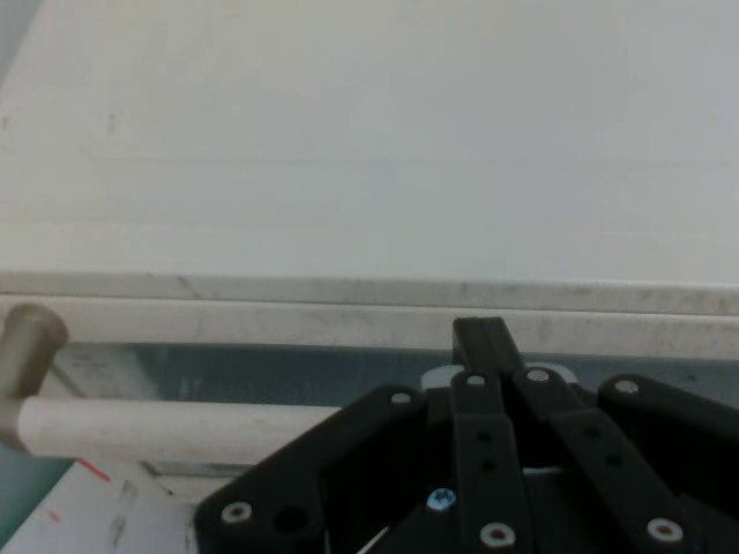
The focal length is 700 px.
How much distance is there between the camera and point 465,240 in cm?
24.2

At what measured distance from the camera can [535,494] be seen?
11.4 cm

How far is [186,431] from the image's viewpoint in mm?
226

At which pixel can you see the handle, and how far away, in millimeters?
(174, 420), 227 millimeters

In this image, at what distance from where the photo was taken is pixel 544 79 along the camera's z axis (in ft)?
0.933

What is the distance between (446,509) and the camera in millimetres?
111

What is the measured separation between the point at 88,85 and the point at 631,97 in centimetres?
21.9

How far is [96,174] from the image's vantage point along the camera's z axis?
0.264m

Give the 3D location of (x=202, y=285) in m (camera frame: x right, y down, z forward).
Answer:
(-0.058, 0.003, 0.243)

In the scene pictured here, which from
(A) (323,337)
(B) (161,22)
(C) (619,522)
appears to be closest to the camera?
(C) (619,522)

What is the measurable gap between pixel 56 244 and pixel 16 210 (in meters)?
0.023

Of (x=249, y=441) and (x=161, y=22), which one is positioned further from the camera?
(x=161, y=22)

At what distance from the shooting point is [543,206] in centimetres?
24.9

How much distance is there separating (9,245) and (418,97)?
0.530ft

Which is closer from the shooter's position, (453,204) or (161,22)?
(453,204)

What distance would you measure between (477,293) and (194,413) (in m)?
0.102

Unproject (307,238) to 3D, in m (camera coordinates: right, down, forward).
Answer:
(-0.022, -0.013, 0.245)

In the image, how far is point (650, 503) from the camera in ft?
0.324
